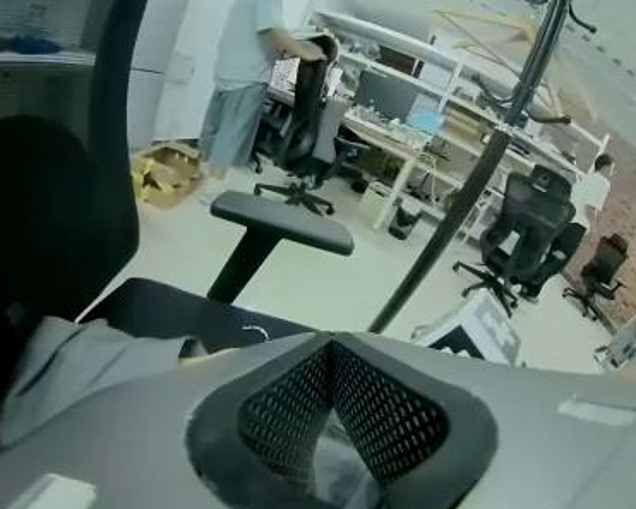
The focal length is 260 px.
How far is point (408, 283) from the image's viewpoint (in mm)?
767

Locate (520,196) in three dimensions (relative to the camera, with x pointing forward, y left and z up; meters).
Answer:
(1.397, -1.312, 0.318)

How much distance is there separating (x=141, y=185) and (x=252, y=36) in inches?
40.31

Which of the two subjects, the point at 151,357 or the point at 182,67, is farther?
the point at 182,67

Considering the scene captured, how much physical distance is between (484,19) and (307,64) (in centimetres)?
104.4

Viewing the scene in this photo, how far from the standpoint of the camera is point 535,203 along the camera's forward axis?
1326mm

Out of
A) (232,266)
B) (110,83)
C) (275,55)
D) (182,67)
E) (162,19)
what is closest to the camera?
(110,83)

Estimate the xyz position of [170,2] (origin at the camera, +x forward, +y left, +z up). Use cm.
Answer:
(77.9, 74.6, 118.1)

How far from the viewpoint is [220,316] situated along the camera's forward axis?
458 millimetres

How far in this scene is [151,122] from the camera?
121.7cm

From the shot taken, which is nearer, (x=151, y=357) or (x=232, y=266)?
(x=151, y=357)

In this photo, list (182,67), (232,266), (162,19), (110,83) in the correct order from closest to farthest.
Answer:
1. (110,83)
2. (232,266)
3. (162,19)
4. (182,67)

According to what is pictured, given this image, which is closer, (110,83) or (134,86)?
(110,83)

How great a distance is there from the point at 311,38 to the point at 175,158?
3.724 ft

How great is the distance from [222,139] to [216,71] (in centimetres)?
41.3

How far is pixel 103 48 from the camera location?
20.5 cm

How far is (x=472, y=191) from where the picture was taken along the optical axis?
574mm

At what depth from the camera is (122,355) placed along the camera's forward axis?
0.270 meters

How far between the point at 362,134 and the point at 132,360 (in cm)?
201.6

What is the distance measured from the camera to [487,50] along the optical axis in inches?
17.09

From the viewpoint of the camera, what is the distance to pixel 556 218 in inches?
50.73

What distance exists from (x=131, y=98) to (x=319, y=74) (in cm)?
102.5

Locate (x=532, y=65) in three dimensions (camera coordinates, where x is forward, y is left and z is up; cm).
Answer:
(39.0, -50.7, 40.6)
